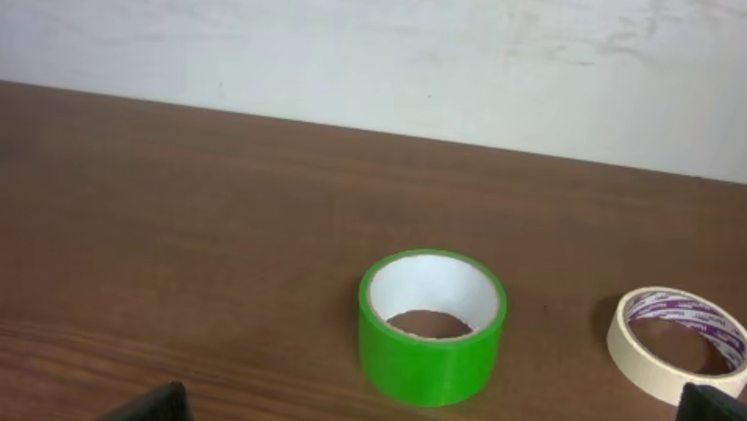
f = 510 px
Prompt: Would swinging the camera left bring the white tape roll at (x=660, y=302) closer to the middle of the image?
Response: no

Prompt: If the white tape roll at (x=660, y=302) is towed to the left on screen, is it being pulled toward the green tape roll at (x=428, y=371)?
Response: yes

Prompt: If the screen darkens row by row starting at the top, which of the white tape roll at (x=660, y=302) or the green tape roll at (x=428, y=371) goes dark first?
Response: the white tape roll

